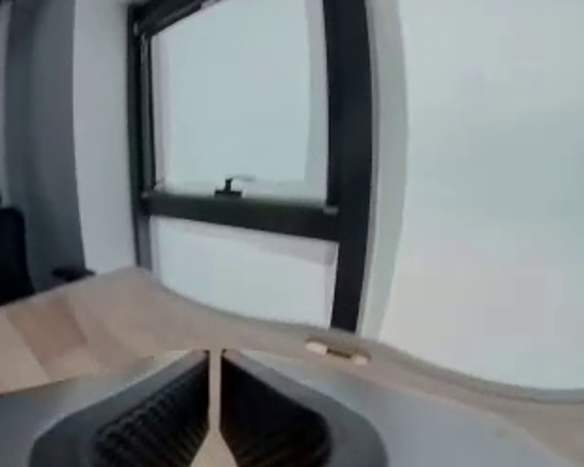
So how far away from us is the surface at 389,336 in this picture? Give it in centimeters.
88.0 cm
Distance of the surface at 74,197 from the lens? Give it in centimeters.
86.9 cm
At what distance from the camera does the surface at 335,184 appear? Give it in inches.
29.8 in
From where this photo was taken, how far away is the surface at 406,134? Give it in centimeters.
73.9 cm
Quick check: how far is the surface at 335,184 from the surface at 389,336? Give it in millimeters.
499 mm
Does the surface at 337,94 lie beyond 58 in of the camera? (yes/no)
no
